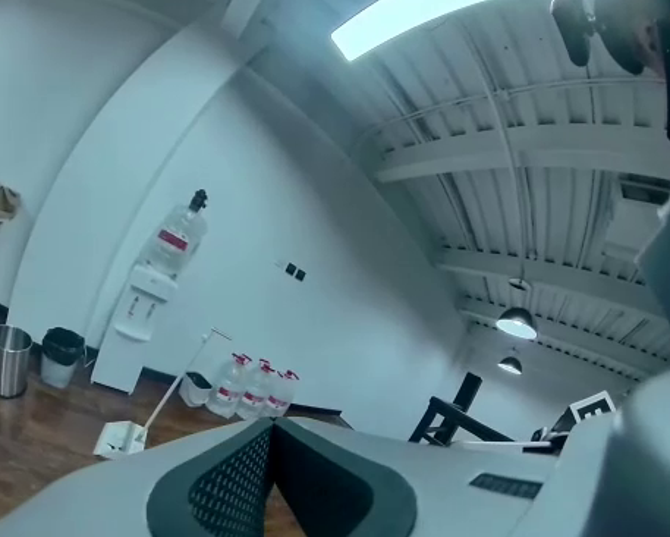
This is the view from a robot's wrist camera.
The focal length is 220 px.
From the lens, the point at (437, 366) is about 494 centimetres away.
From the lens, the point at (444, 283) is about 428 centimetres away.
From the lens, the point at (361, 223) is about 256 centimetres away.
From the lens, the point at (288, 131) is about 184 centimetres away.
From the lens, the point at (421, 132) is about 203 centimetres away.
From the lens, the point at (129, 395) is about 90 centimetres away.
